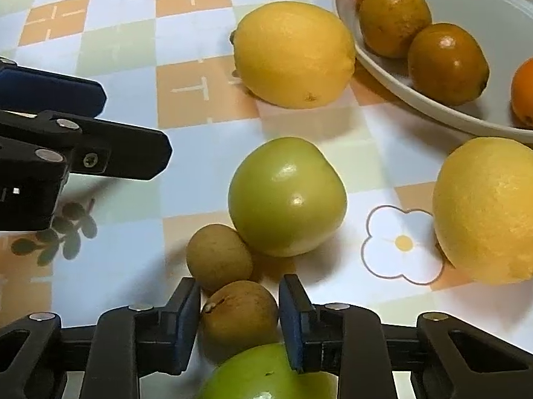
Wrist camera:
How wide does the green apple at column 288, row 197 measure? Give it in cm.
4.4 cm.
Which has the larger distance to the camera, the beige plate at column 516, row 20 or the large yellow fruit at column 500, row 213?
The beige plate.
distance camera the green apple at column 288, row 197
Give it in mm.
165 mm.
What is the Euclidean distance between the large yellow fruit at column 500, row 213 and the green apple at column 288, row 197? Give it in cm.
7.9 cm.
